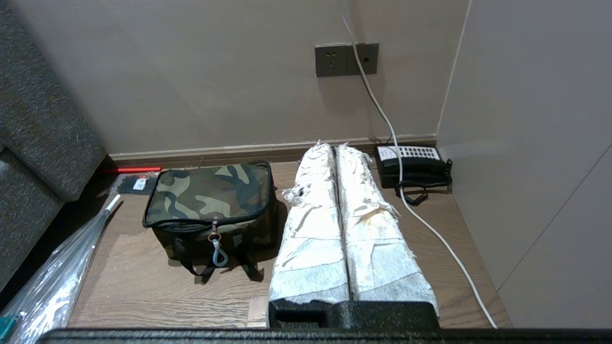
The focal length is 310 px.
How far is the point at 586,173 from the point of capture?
1.572ft

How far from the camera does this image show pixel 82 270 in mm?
848

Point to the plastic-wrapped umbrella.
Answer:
(58, 277)

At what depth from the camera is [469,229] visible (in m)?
0.86

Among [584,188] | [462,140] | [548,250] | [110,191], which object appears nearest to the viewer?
[584,188]

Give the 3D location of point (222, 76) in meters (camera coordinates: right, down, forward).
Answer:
(-0.246, -0.286, 0.900)

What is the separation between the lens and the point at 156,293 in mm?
800

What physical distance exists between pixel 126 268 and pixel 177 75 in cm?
57.0

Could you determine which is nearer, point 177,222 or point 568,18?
point 568,18

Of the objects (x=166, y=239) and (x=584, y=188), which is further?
(x=166, y=239)

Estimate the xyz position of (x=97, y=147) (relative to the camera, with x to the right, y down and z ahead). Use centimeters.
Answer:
(-68.8, -8.6, 100.7)

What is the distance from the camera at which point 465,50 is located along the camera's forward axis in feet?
2.69

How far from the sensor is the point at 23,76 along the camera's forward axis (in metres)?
0.76

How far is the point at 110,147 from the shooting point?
1091mm

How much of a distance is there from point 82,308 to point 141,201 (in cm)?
35.5

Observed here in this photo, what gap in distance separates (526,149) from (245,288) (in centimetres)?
71.6

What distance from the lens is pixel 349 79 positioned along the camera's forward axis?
35.89 inches

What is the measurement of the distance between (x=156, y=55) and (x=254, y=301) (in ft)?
2.35
